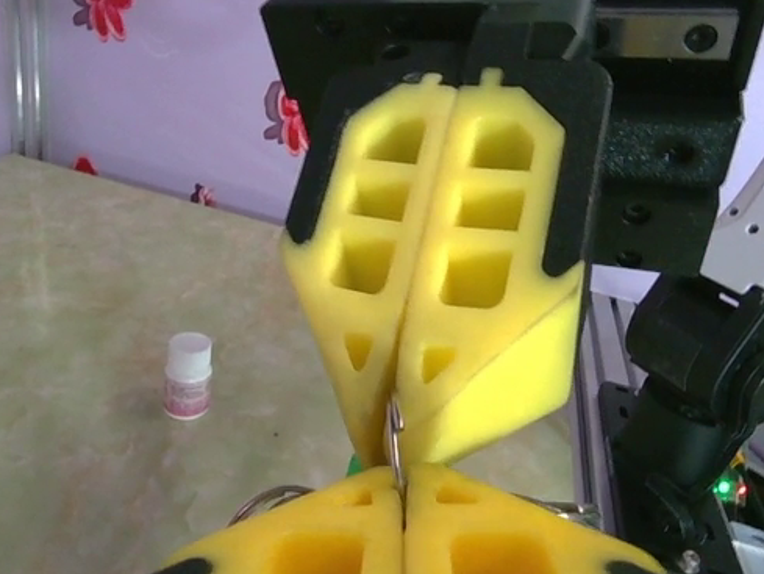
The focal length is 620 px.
Jaw opening for the small white vial @ (188, 366), in inches? Round it. Say it as you would aloud. one inch
What would the small white vial @ (188, 366) measure tip to tip, in inches? Round it. Say it as you would aloud. two inches
